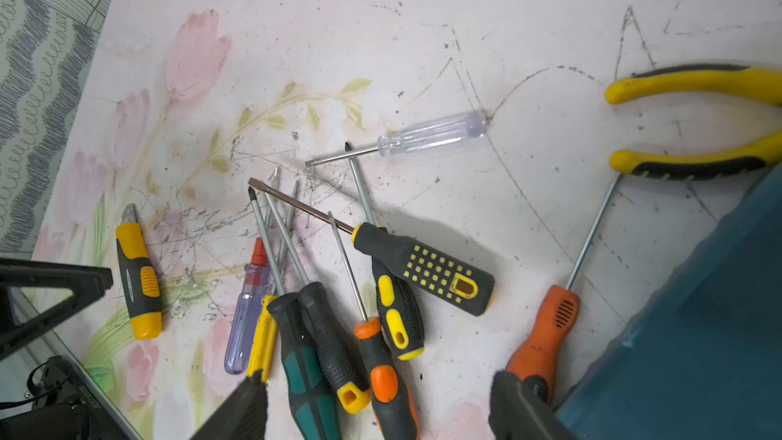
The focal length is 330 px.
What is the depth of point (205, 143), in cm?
35.2
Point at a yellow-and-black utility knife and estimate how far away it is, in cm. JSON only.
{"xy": [138, 280], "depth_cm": 33.4}
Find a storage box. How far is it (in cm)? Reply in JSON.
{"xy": [723, 323], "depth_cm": 16.1}
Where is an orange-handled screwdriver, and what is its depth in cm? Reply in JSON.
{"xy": [542, 339], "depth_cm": 18.1}
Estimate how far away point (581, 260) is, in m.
0.188
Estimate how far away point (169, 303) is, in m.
0.337
